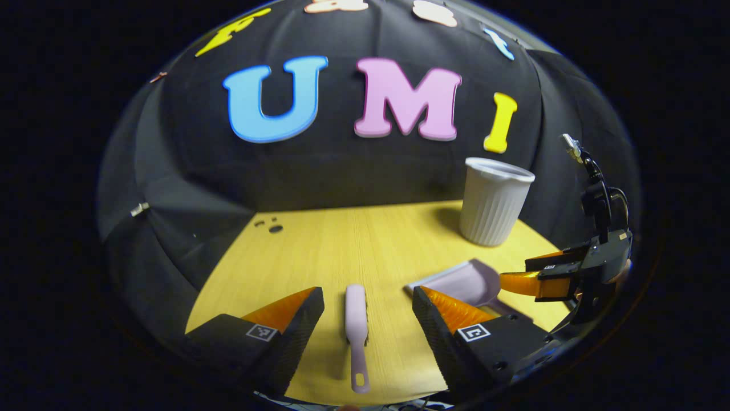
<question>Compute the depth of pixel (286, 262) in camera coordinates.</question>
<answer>0.453 meters</answer>
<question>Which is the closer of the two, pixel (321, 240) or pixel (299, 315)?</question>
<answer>Pixel (299, 315)</answer>
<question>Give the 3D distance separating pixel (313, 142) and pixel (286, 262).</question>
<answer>0.418 meters</answer>
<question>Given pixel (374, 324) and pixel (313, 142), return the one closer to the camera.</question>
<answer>Pixel (374, 324)</answer>
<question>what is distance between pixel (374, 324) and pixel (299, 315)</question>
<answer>0.254 meters</answer>
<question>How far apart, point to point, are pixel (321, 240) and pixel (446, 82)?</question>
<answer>0.712 meters</answer>
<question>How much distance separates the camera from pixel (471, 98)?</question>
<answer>0.444 meters</answer>
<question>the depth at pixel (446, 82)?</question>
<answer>0.405 meters</answer>
